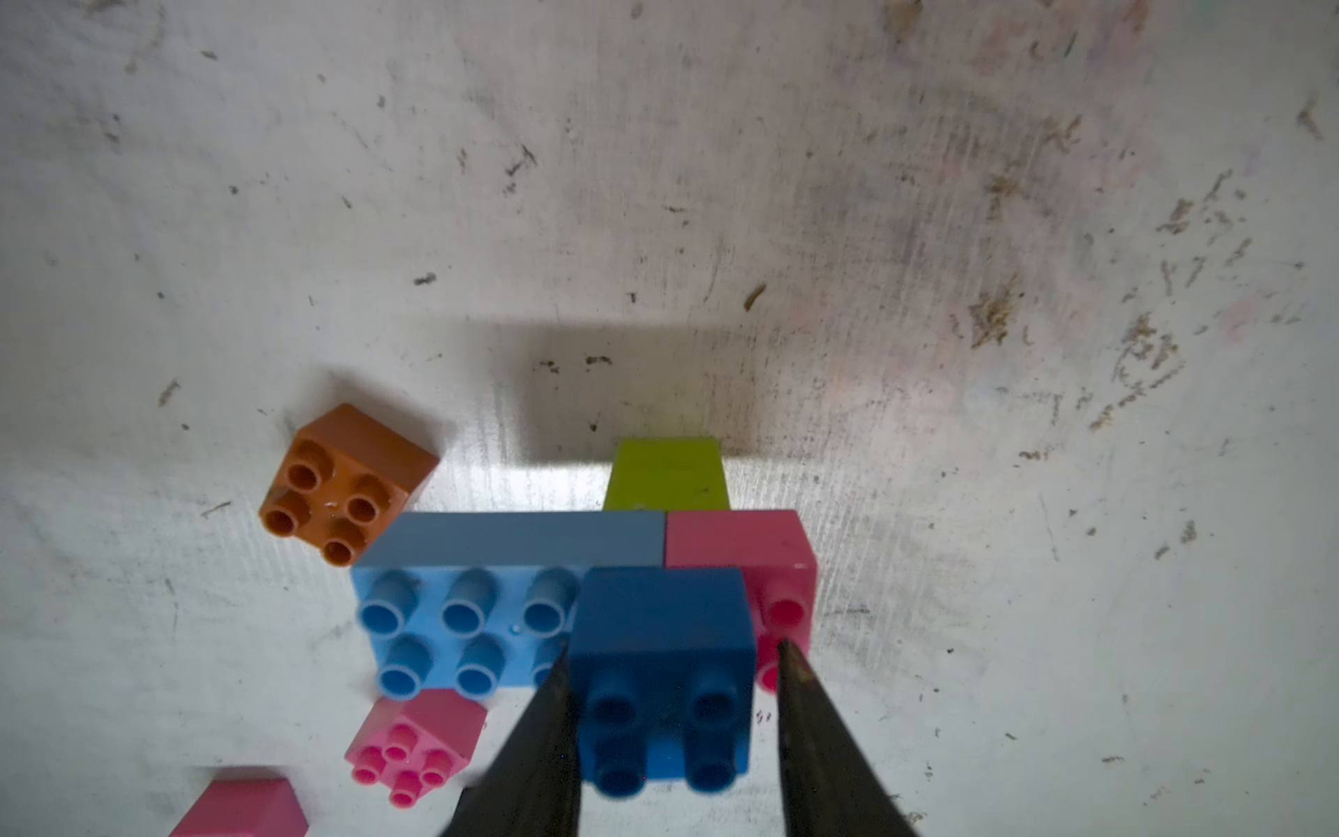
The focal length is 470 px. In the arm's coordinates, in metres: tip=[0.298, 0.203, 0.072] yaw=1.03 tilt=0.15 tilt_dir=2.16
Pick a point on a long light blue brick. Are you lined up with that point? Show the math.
Long light blue brick: at (464, 623)
Where the gripper would land: (685, 675)
Error right in the image ≈ -0.044 m
Error up in the image ≈ 0.010 m
Image right, in the arm's axes = (cos(yaw), sin(yaw)) = (cos(1.03), sin(1.03)) = (0.515, 0.857)
Image up, in the arm's axes = (-sin(yaw), cos(yaw)) = (-0.857, 0.515)
Move = error right × image right + error up × image up = -0.044 × (0.515, 0.857) + 0.010 × (-0.857, 0.515) = (-0.031, -0.033) m
Target = tip + move = (0.298, 0.203) + (-0.031, -0.033) = (0.267, 0.170) m
Distance to move = √((-0.031)² + (-0.033)²) = 0.045 m
Lined up (within 0.02 m)? 0.045 ≥ 0.02, so no
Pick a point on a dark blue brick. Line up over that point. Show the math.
Dark blue brick: at (662, 667)
Where the gripper would land: (685, 675)
Error right in the image ≈ -0.004 m
Error up in the image ≈ 0.016 m
Image right, in the arm's axes = (cos(yaw), sin(yaw)) = (cos(1.03), sin(1.03)) = (0.515, 0.857)
Image up, in the arm's axes = (-sin(yaw), cos(yaw)) = (-0.857, 0.515)
Move = error right × image right + error up × image up = -0.004 × (0.515, 0.857) + 0.016 × (-0.857, 0.515) = (-0.016, 0.005) m
Target = tip + move = (0.298, 0.203) + (-0.016, 0.005) = (0.282, 0.208) m
Distance to move = √((-0.016)² + 0.005²) = 0.017 m
Already lined up (within 0.02 m)? 0.017 < 0.02, so yes
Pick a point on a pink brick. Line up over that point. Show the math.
Pink brick: at (739, 540)
Where the gripper would land: (685, 675)
Error right in the image ≈ 0.012 m
Error up in the image ≈ 0.022 m
Image right, in the arm's axes = (cos(yaw), sin(yaw)) = (cos(1.03), sin(1.03)) = (0.515, 0.857)
Image up, in the arm's axes = (-sin(yaw), cos(yaw)) = (-0.857, 0.515)
Move = error right × image right + error up × image up = 0.012 × (0.515, 0.857) + 0.022 × (-0.857, 0.515) = (-0.013, 0.022) m
Target = tip + move = (0.298, 0.203) + (-0.013, 0.022) = (0.285, 0.225) m
Distance to move = √((-0.013)² + 0.022²) = 0.026 m
Already lined up (within 0.02 m)? 0.026 ≥ 0.02, so no
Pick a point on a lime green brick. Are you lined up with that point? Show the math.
Lime green brick: at (667, 476)
Where the gripper would land: (685, 675)
Error right in the image ≈ -0.002 m
Error up in the image ≈ 0.020 m
Image right, in the arm's axes = (cos(yaw), sin(yaw)) = (cos(1.03), sin(1.03)) = (0.515, 0.857)
Image up, in the arm's axes = (-sin(yaw), cos(yaw)) = (-0.857, 0.515)
Move = error right × image right + error up × image up = -0.002 × (0.515, 0.857) + 0.020 × (-0.857, 0.515) = (-0.018, 0.009) m
Target = tip + move = (0.298, 0.203) + (-0.018, 0.009) = (0.280, 0.212) m
Distance to move = √((-0.018)² + 0.009²) = 0.02012 m
Lined up (within 0.02 m)? 0.02012 ≥ 0.02, so no
